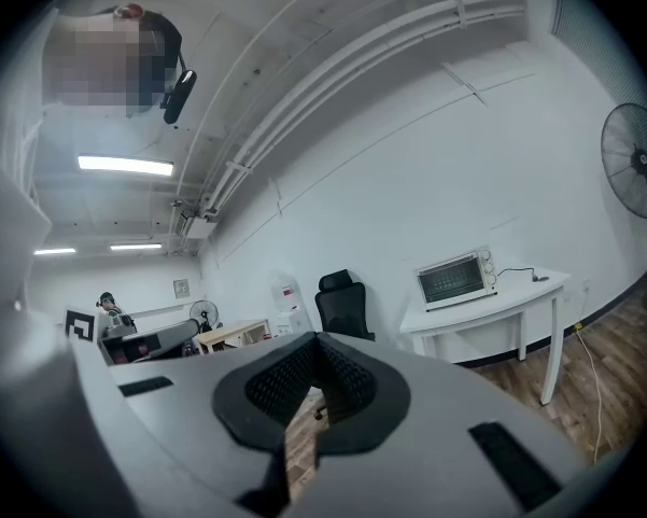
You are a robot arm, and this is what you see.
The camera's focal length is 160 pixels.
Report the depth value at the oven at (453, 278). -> 0.69 meters
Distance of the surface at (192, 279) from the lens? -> 4.13 meters
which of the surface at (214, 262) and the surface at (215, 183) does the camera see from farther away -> The surface at (214, 262)
